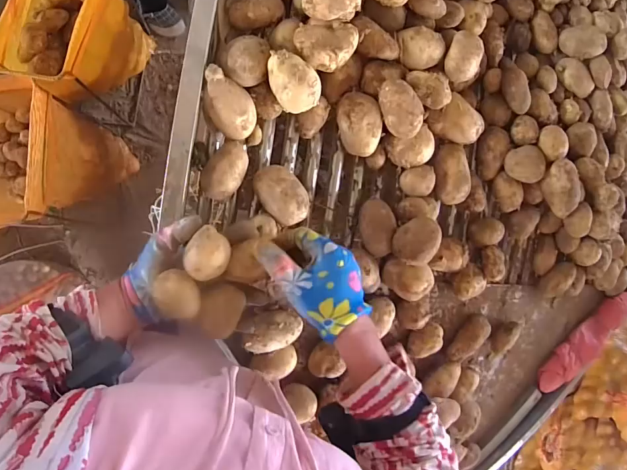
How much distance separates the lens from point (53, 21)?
694 mm

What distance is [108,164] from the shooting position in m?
0.998

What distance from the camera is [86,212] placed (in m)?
1.109

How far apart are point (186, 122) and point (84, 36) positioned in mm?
395

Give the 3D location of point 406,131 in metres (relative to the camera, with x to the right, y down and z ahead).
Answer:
(0.117, -0.122, 0.480)

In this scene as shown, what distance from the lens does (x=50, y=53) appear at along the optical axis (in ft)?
2.371

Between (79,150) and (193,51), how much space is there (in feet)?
1.917

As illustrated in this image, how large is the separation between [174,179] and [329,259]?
19.6cm

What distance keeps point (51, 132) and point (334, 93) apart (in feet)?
1.826

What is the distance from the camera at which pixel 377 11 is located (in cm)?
48.3

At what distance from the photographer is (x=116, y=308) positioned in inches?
14.98

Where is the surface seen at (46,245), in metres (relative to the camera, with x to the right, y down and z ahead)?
(-0.822, 0.062, 1.078)

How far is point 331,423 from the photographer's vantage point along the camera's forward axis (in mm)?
416

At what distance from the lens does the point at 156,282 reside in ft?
1.251

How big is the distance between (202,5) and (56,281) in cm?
96.2

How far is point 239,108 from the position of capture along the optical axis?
0.449m

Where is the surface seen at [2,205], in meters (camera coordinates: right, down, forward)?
(-0.759, -0.044, 0.790)

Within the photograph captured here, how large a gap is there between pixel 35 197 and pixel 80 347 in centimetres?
42.1
